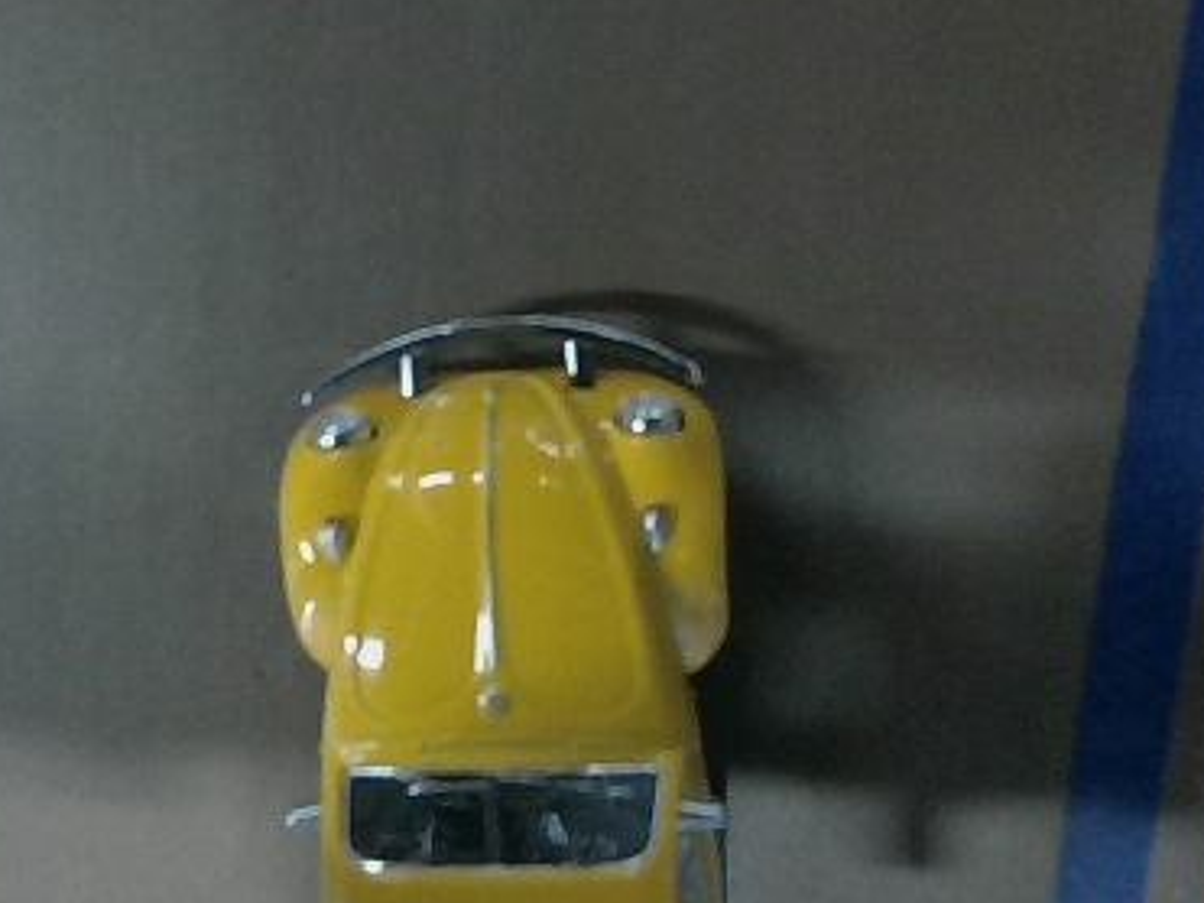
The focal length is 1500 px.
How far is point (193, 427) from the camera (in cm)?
18.5
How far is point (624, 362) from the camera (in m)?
0.175
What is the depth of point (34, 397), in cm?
18.7
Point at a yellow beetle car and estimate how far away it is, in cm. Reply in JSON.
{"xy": [504, 482], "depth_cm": 15.2}
